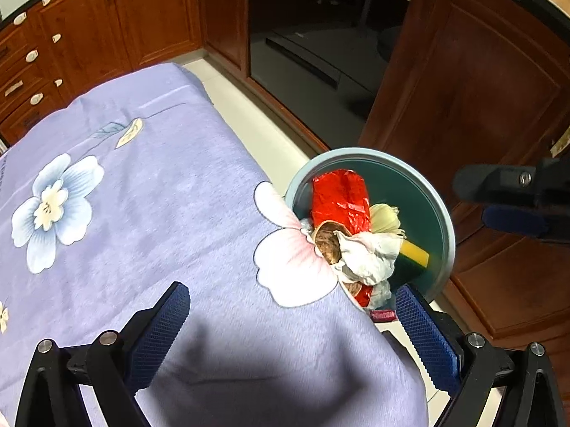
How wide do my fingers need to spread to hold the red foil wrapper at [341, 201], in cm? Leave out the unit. 7.9
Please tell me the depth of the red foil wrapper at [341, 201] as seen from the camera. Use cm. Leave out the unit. 35.2
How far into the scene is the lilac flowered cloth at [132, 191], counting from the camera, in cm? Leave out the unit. 21.9
